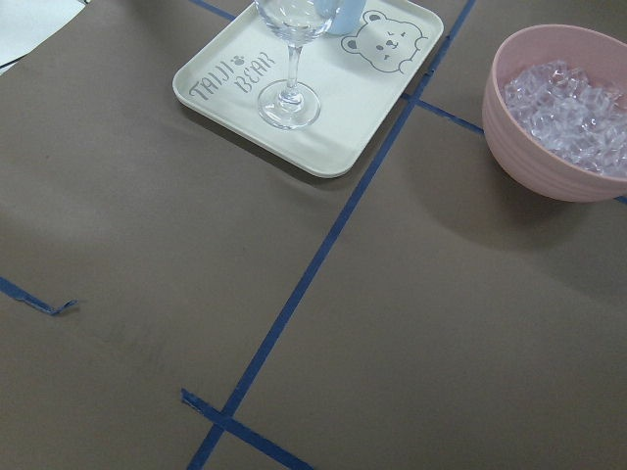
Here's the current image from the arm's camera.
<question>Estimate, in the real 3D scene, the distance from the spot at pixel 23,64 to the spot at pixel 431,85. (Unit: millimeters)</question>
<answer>466 millimeters</answer>
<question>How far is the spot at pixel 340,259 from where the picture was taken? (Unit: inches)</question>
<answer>17.0 inches</answer>
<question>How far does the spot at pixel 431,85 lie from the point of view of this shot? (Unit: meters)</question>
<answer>0.550 meters</answer>
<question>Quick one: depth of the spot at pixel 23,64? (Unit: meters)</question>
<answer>0.500 meters</answer>
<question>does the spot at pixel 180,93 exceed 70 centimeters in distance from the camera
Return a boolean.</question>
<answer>False</answer>
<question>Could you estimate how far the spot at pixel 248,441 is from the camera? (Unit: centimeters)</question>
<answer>35.1 centimeters</answer>
